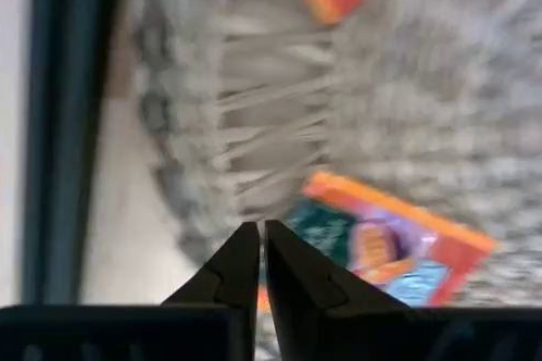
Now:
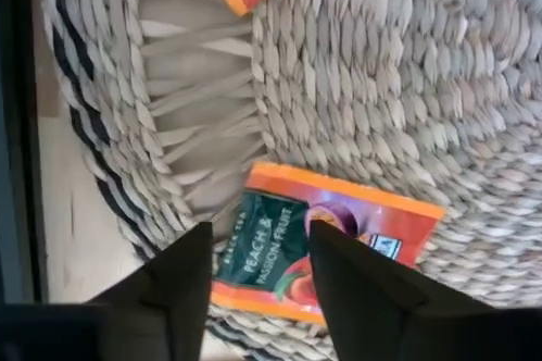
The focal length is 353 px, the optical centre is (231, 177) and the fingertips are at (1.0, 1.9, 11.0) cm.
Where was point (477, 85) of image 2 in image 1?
out of view
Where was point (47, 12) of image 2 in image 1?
[134, 0]
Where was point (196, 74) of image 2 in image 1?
[270, 75]
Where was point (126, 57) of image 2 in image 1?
[205, 51]
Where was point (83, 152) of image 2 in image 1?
[144, 139]
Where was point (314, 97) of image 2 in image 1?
[386, 114]
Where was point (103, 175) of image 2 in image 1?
[160, 162]
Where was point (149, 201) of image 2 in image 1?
[201, 194]
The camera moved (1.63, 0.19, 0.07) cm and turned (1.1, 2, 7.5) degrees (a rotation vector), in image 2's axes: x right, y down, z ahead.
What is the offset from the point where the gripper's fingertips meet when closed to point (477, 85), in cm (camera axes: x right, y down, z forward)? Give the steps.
In image 1: out of view, so can't triangulate
Estimated depth ~ 11.7 cm
Right of the camera ~ 8.3 cm
Down from the camera ~ -3.1 cm
Offset = (right, down, depth) - fingertips = (8.3, -3.1, 11.7) - (1.0, 1.9, 11.0) = (7.3, -5.0, 0.7) cm
Is that point where the fingertips would close? no
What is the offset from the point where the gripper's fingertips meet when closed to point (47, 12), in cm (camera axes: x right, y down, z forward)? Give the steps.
In image 1: (134, 0)
Lens distortion: small
With the camera's turn undone = (134, 0) rotated by (-1.1, -2, -7.5) degrees = (100, 21)
Shift in x = 100 - 47 = 53 px
Pixels from centre = 100 - 231 = -131 px
Depth = (focal length * move right - pixels from centre * move ahead) / shift = (353 * 1.63 - (-131) * 0.07) / 53 = (575.39 - (-9.17)) / 53 = 584.56 / 53 = 11.0 cm
Right of the camera = (x - centre x) * depth / focal length = (47 - 231) * 11.0 / 353 = -5.7 cm
Down from the camera = (y - centre y) * depth / focal length = (12 - 177) * 11.0 / 353 = -5.1 cm
Offset = (right, down, depth) - fingertips = (-5.7, -5.1, 11.0) - (1.0, 1.9, 11.0) = (-6.7, -7.0, 0.0) cm
Is that point where the fingertips would close? no
